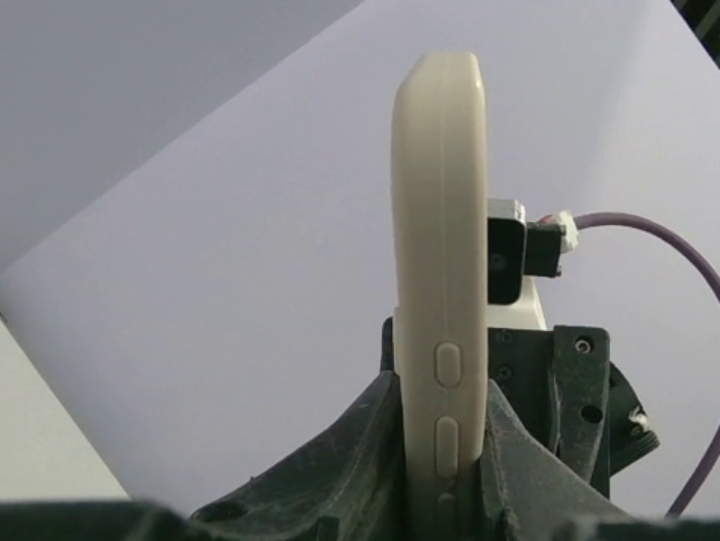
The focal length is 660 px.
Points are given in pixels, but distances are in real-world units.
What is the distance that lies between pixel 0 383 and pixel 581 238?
679mm

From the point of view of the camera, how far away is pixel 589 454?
21.1cm

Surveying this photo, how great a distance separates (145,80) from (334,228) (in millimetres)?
263

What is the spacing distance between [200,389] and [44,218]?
0.282m

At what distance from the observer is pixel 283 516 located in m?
0.073

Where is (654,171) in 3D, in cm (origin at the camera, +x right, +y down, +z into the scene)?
(38.2, -13.0, 80.9)

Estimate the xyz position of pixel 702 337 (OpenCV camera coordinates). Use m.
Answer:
(0.439, 0.085, 0.777)

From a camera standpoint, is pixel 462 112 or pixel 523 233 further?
pixel 523 233

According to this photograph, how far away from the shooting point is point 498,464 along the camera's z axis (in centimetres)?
8.8

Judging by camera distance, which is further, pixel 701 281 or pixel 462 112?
pixel 701 281

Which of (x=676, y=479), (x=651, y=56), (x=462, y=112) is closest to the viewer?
(x=462, y=112)

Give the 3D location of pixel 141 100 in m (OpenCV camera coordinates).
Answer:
(-0.240, -0.189, 0.795)

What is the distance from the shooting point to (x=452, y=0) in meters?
0.885

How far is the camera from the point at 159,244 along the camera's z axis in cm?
87.7

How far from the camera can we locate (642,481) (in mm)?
755

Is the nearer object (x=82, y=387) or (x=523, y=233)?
(x=523, y=233)

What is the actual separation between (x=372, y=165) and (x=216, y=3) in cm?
25.1

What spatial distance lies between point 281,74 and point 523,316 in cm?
69.5

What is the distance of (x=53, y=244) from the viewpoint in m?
0.900

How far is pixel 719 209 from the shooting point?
78.9 centimetres

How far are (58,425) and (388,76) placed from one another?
22.52 inches

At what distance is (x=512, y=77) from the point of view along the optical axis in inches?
33.67

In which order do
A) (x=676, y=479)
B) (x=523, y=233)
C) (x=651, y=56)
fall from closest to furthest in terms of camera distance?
(x=523, y=233) → (x=676, y=479) → (x=651, y=56)
